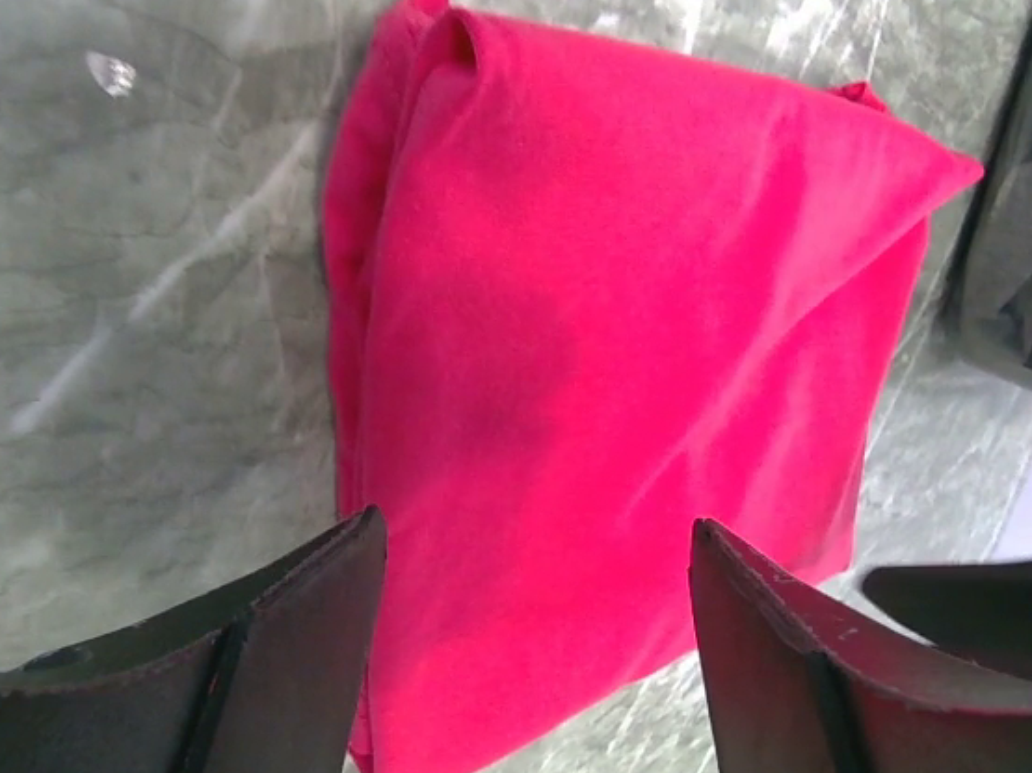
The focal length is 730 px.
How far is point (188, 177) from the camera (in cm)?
13.8
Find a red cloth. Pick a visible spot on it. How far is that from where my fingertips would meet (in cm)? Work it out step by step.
Where the fingertips would meet: at (535, 531), depth: about 14.9 cm
Red cloth: at (623, 264), depth: about 17.6 cm
Ahead = object depth - fingertip depth = 17.6 - 14.9 = 2.7 cm
Right of the fingertips: about 2.0 cm
Down from the fingertips: about -6.1 cm
Distance = sqrt(ahead^2 + right^2 + down^2) = sqrt(2.7^2 + 2.0^2 + (-6.1)^2) = 7.0 cm
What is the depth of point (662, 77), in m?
0.160
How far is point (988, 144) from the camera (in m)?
0.369
